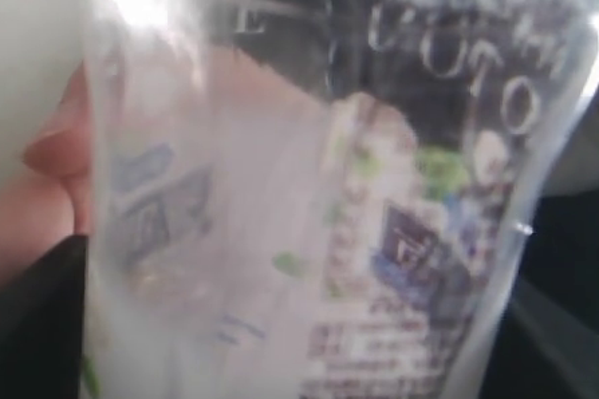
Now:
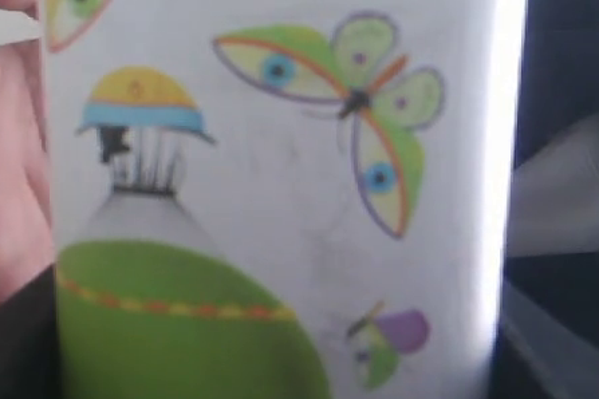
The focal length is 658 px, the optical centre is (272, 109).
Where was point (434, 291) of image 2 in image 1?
moved
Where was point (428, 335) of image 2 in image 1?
moved
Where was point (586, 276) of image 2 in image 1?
[563, 219]
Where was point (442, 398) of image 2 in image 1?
moved
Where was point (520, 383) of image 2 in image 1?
on the gripper
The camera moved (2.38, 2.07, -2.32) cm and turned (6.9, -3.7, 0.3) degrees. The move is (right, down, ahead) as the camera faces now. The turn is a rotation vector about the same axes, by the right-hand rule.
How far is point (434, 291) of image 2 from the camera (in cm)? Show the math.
Match in image 1: it moved, so can't triangulate
Depth ≈ 7.7 cm
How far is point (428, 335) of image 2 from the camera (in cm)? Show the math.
Match in image 1: it moved, so can't triangulate
Depth ≈ 7.7 cm
